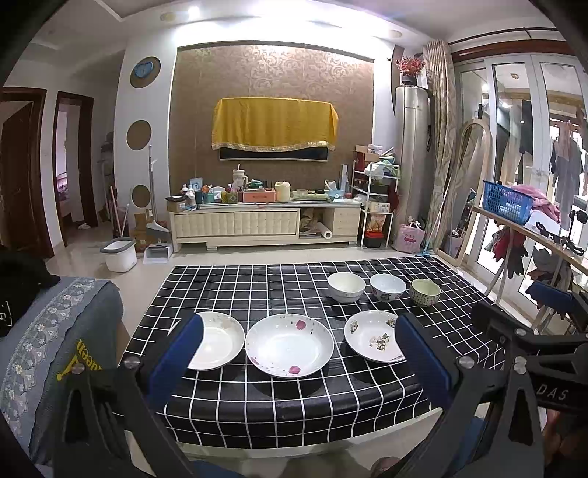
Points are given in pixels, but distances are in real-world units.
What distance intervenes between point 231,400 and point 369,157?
2.188m

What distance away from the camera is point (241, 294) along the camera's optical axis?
2.138 ft

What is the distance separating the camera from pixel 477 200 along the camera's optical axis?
1566 millimetres

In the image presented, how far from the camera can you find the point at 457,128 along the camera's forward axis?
1.702 metres

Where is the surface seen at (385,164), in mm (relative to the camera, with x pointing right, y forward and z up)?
(844, 1893, 693)

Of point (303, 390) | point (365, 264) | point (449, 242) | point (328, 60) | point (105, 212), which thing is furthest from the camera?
point (105, 212)

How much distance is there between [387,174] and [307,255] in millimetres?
1078

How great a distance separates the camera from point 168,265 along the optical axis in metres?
1.647

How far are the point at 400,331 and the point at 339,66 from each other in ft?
8.540

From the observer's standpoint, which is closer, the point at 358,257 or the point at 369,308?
the point at 369,308

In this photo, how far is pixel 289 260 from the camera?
185.6 centimetres

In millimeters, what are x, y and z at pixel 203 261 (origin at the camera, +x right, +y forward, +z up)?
(-739, 1742, -183)

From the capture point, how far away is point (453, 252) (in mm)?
2151

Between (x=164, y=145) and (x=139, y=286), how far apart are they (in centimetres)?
139.2

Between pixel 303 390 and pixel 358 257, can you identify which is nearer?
pixel 303 390

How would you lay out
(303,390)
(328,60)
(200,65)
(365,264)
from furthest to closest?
1. (328,60)
2. (200,65)
3. (365,264)
4. (303,390)

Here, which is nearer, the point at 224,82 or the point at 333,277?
the point at 333,277

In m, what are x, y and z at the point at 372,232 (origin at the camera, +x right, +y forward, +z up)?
(0.770, 2.130, 0.065)

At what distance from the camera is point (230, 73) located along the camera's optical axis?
5.642 ft

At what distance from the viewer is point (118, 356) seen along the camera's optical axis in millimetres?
578

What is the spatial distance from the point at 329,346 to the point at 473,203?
9.433 feet

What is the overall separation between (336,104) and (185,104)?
5.017 ft

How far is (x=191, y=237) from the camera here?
1.875 m
